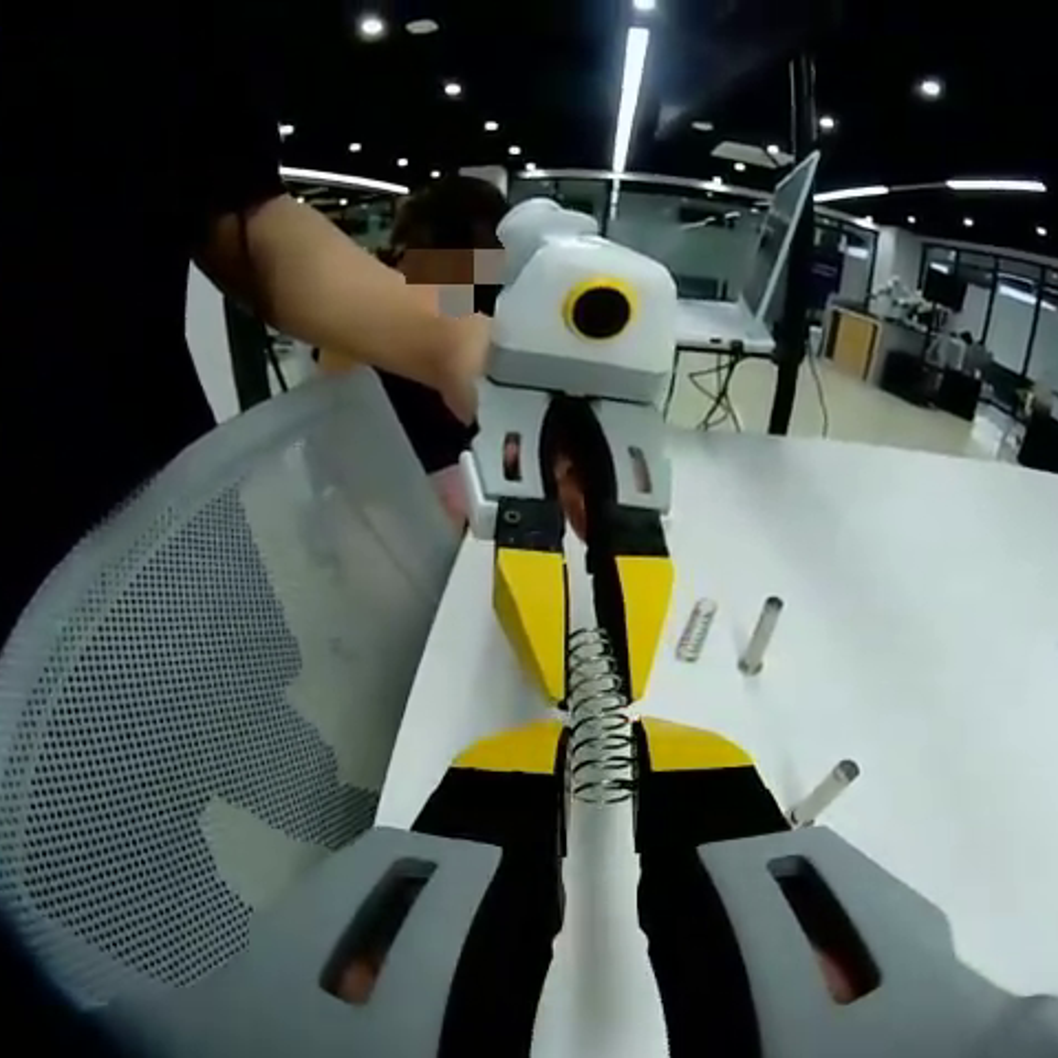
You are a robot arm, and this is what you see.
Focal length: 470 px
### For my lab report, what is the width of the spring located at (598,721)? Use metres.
The spring located at (598,721) is roughly 0.016 metres across.

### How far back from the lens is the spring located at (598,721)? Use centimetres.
The camera is separated from the spring located at (598,721) by 11.9 centimetres.

